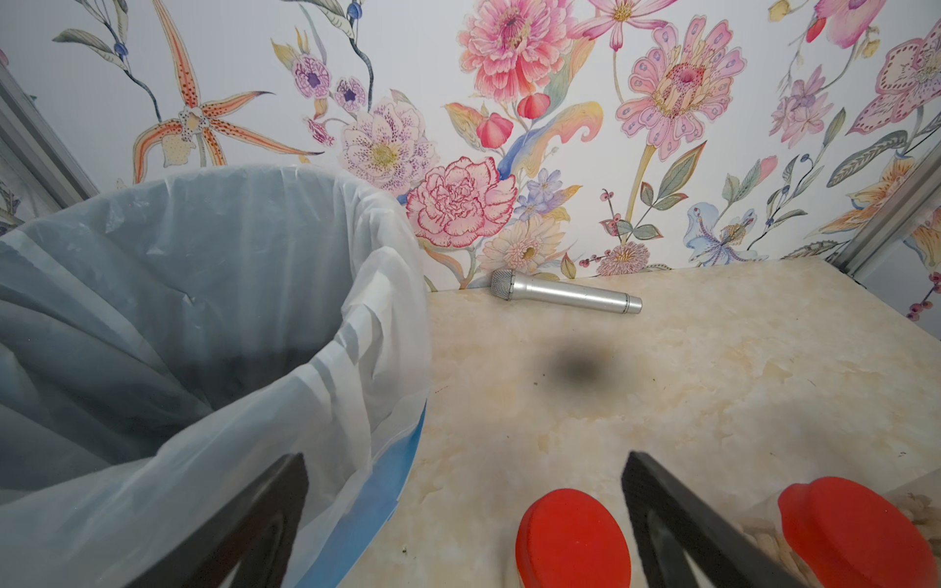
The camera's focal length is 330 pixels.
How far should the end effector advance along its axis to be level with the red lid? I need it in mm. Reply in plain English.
That'd be 59 mm.
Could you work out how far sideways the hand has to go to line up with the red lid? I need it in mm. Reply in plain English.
I'd say 69 mm right.
